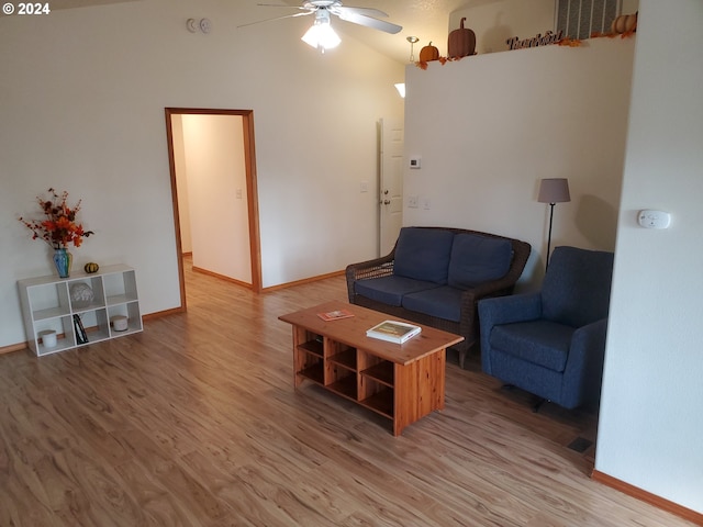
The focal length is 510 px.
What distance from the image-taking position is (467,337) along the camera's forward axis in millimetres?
3824

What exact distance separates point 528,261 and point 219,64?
3.65 m

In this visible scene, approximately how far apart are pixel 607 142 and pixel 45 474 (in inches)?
165

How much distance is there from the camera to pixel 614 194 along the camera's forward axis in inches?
151

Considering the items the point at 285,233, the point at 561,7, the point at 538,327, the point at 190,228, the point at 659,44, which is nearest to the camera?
the point at 659,44

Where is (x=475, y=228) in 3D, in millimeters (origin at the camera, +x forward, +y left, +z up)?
(4734, -1142, 320)

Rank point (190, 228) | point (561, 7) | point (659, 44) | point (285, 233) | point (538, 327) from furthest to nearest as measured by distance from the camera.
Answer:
point (190, 228) → point (285, 233) → point (561, 7) → point (538, 327) → point (659, 44)

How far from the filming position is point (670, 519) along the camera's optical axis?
2.29m

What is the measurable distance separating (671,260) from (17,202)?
4.66 m

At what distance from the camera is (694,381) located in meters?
2.18

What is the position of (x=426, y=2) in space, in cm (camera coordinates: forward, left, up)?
(488, -72, 249)

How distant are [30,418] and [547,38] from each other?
182 inches

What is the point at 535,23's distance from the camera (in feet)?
14.6

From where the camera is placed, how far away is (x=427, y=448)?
9.46 feet

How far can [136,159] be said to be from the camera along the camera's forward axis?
16.0 ft

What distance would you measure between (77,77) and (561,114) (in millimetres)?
4072

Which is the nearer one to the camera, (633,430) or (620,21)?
(633,430)

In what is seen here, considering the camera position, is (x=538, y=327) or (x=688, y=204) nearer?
(x=688, y=204)

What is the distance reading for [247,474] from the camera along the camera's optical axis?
266 centimetres

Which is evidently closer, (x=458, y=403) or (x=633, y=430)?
(x=633, y=430)

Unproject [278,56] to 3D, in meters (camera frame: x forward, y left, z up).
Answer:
(5.75, 0.82, 2.32)

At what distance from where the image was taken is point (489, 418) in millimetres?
3189

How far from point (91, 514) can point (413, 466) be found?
1.58m
